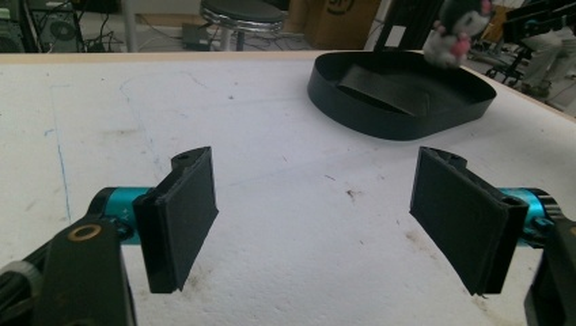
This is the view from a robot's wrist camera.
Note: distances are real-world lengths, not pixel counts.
| distance from point (542, 57) to point (458, 88) | 2.98 m |
| distance point (148, 208) to point (514, 105) | 0.61 m |
| point (398, 109) depth | 0.32 m |
| lens-to-point (542, 57) distance | 2.55 m |
| sensor-to-point (514, 105) distance | 0.50 m |
| point (458, 88) depth value | 0.46 m |
| distance from camera to point (351, 143) | 0.28 m |
| point (148, 208) depth value | 0.07 m |
